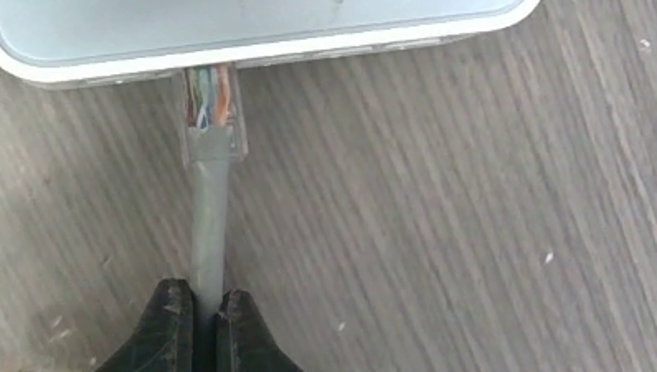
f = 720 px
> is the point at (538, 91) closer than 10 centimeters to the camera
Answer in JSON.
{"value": false}
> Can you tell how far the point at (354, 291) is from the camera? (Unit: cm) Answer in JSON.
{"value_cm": 16.4}
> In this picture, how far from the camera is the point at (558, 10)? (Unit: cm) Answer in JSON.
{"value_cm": 17.0}
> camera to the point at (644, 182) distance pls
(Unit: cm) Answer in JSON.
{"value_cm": 18.2}
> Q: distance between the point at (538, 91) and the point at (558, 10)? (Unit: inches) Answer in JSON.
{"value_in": 0.7}
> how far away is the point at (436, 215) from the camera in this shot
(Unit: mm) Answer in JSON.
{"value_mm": 167}
